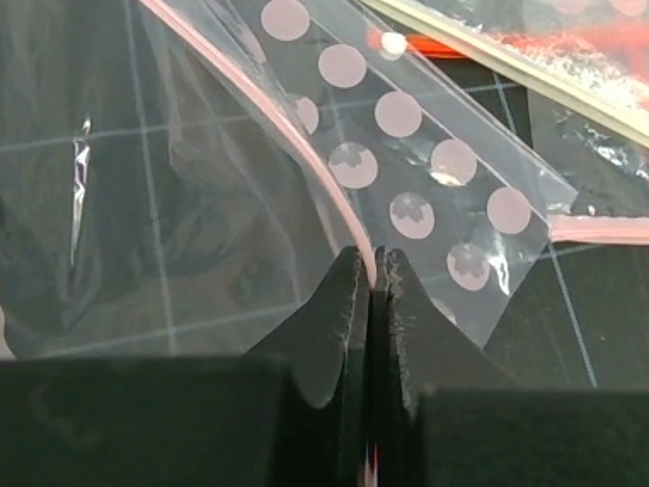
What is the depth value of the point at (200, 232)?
345 millimetres.
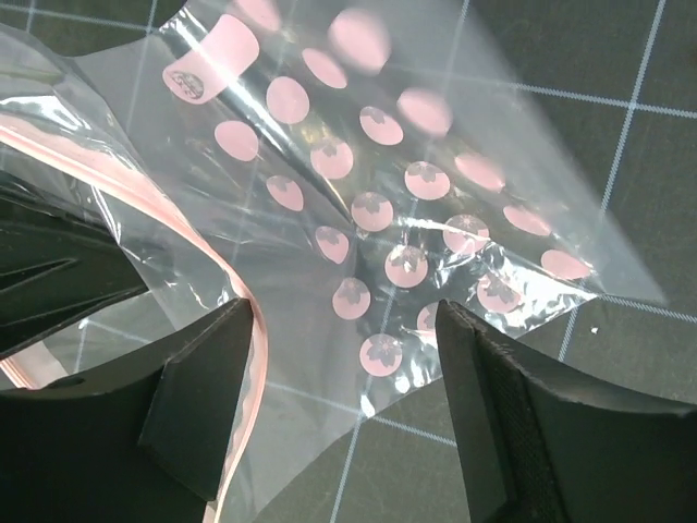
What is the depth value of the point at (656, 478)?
47 millimetres.
